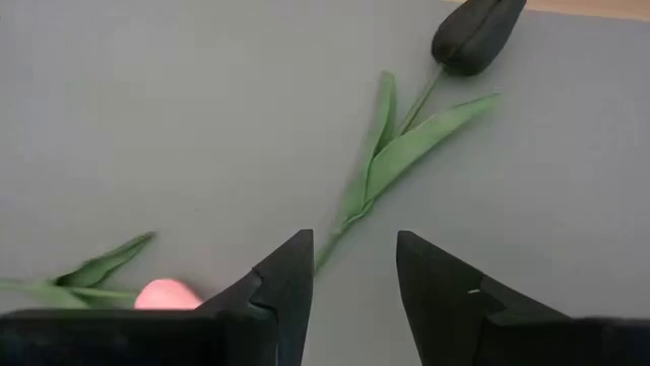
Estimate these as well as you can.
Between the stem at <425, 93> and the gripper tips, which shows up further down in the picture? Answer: the gripper tips
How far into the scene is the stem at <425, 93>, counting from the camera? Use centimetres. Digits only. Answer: 18.5
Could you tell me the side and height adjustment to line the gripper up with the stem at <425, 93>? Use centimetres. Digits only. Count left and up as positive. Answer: [-4.5, 3.9]
